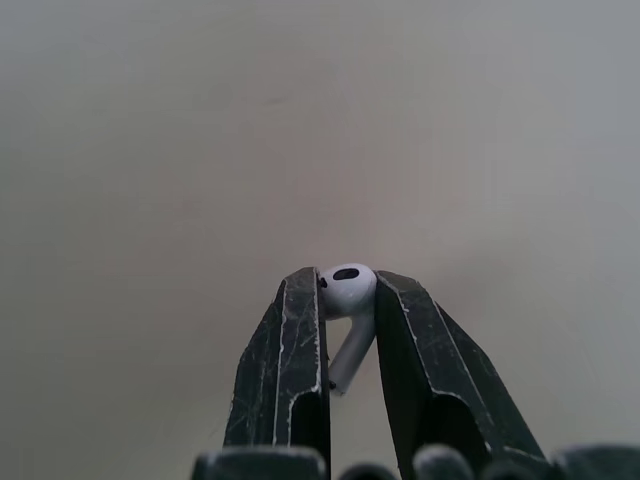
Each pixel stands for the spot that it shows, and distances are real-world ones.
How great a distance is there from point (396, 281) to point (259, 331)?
0.032 meters

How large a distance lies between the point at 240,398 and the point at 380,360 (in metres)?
0.037

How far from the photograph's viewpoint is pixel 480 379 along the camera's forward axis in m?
0.061

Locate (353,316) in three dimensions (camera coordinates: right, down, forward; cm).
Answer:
(0.8, 1.8, 9.4)

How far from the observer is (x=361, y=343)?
94 mm

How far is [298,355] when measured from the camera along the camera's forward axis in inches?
2.46

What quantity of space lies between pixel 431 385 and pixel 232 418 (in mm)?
30

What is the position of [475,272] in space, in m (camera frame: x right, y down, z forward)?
(0.044, 0.009, 0.111)

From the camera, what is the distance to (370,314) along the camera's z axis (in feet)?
0.306

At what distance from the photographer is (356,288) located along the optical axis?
3.55 inches

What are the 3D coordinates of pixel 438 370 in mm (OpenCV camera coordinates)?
(18, 20, 61)

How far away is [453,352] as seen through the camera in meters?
0.065

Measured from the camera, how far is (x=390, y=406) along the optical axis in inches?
2.96

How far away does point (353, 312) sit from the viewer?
92mm

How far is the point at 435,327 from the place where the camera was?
69 millimetres
